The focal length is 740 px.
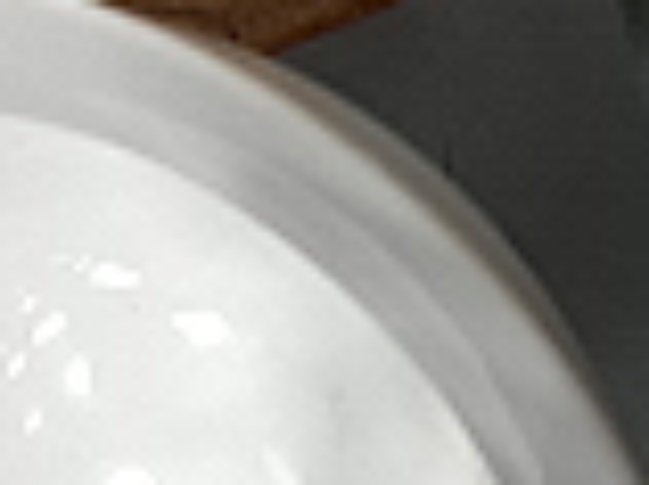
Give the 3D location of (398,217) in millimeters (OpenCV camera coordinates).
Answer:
(11, -4, 112)

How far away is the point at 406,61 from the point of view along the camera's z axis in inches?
20.98

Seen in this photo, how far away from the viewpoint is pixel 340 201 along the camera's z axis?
0.117m

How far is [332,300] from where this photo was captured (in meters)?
0.152

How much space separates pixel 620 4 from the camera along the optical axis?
0.414 m

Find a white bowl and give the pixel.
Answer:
[78,332]

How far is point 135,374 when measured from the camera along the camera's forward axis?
17.5cm

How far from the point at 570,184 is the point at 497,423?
0.321 meters

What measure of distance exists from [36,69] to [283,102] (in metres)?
0.046

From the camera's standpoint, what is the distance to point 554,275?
0.417 m

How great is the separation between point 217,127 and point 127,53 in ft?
0.057

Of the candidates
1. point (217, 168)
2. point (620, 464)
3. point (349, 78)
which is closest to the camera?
point (620, 464)

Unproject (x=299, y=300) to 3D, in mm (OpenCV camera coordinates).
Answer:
(-5, 12, 155)

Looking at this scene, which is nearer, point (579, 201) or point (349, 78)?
point (579, 201)

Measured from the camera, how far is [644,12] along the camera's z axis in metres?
0.405

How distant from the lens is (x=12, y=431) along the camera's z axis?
18.1 centimetres

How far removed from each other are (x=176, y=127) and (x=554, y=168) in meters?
0.337

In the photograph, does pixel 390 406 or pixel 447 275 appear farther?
pixel 390 406
